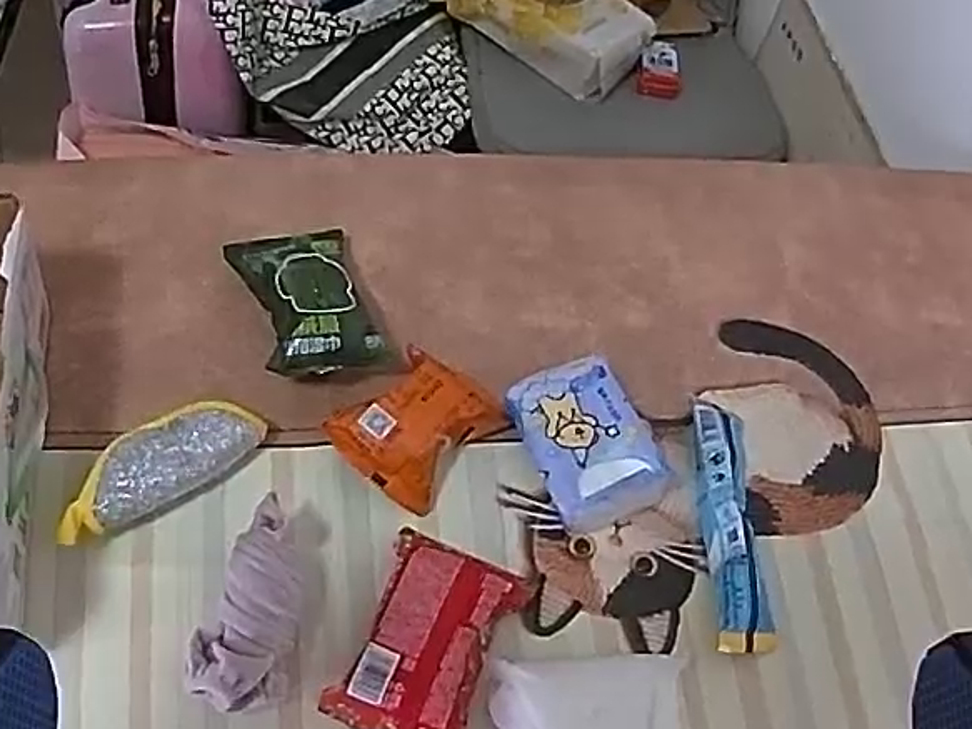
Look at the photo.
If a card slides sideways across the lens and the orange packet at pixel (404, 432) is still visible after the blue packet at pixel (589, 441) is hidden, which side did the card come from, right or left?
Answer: right
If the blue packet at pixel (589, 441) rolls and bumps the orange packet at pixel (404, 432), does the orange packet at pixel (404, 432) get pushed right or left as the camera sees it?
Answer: left
